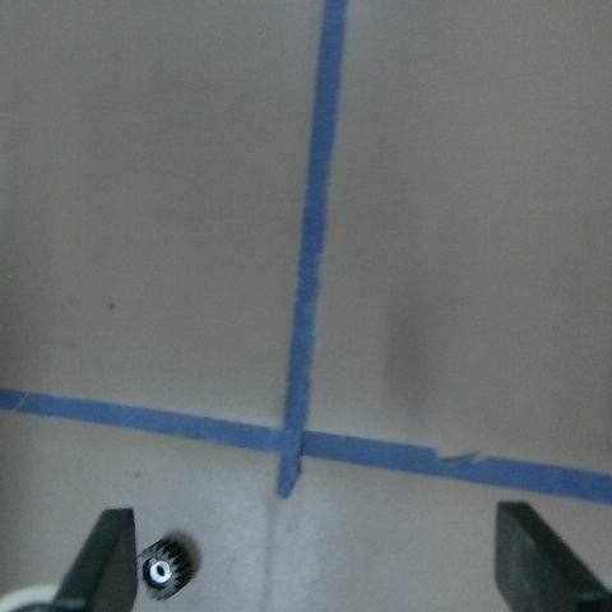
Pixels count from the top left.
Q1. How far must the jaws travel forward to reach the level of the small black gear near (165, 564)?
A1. Still 0.080 m.

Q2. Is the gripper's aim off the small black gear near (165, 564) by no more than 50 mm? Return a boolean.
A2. False

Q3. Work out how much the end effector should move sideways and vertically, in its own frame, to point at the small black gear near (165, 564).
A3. The gripper should go 0.055 m to the left and 0.059 m down.

